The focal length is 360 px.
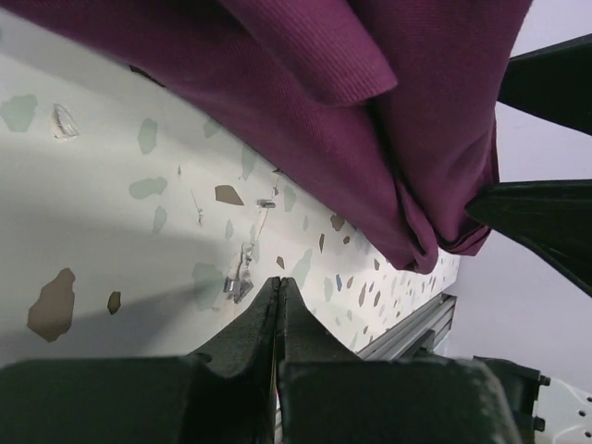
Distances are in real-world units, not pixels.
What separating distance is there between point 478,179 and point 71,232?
0.191m

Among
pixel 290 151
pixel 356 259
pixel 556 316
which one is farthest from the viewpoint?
pixel 556 316

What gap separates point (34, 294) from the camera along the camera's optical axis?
98 millimetres

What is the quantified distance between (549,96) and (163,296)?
0.593 feet

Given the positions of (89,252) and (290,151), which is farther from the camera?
(290,151)

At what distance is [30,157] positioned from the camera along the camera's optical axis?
0.091 m

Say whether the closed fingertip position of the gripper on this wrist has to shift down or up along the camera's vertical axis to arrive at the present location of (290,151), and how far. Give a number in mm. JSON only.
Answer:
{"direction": "up", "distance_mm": 51}

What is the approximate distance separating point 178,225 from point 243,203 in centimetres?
3.6

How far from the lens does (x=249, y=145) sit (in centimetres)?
15.8

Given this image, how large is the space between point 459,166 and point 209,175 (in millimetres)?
112

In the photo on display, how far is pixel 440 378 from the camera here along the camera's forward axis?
3.3 centimetres

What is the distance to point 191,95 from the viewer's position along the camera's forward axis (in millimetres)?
107

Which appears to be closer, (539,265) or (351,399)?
(351,399)

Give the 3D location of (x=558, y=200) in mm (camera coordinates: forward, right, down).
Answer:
(109, 79, -8)

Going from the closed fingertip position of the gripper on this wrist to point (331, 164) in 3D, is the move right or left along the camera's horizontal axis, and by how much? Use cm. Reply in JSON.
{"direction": "right", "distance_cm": 1.9}

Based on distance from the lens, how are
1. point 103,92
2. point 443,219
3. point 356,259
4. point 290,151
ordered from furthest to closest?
point 356,259 → point 443,219 → point 290,151 → point 103,92

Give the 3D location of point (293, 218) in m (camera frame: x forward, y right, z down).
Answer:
(0.198, -0.005, -0.003)

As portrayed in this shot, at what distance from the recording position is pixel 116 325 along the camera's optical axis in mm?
120

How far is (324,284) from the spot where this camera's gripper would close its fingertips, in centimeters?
9.8

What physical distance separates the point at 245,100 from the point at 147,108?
0.039 metres

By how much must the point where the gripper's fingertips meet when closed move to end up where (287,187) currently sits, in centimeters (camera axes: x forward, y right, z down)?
(3.9, 0.1, -4.4)

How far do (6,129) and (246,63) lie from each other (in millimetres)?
60

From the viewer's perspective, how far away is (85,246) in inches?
4.20

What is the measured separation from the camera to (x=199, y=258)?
0.476 ft

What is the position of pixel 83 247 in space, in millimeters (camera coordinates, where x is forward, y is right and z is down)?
(106, -65, 7)

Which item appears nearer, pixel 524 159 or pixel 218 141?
pixel 218 141

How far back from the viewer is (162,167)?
0.124 meters
